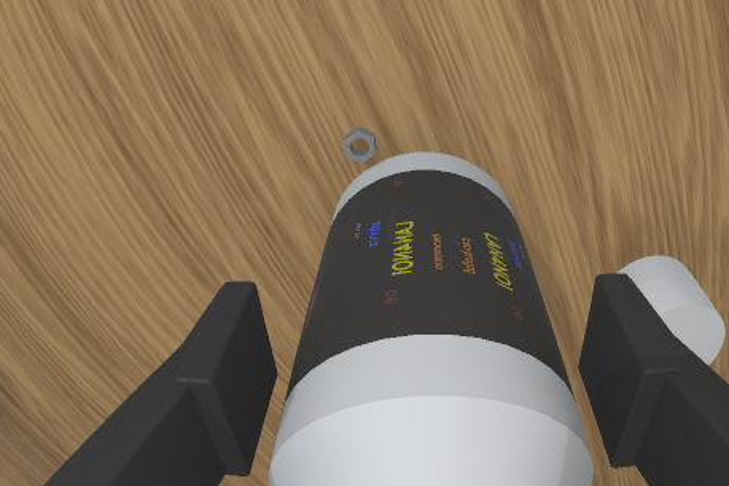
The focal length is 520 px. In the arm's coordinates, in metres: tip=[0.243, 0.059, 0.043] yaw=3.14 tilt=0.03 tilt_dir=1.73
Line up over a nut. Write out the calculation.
Nut: at (358, 153)
Going straight down, the gripper lands at: (423, 202)
Gap right in the picture ≈ -0.020 m
Gap up in the picture ≈ 0.012 m
Picture right, in the arm's axes = (cos(yaw), sin(yaw)) = (cos(3.14), sin(3.14)) = (-1.000, 0.002)
Picture up, in the arm's axes = (-sin(yaw), cos(yaw)) = (-0.002, -1.000)
Move = gap right * picture right + gap up * picture up = -0.020 * (-1.000, 0.002) + 0.012 * (-0.002, -1.000) = (0.020, -0.012) m
Goal = tip + move = (0.243, 0.059) + (0.020, -0.012) = (0.263, 0.047) m
Length of the move = sqrt(0.020^2 + (-0.012)^2) = 0.023 m
Lined up before the move (within 0.02 m)? 0.023 >= 0.02, so no
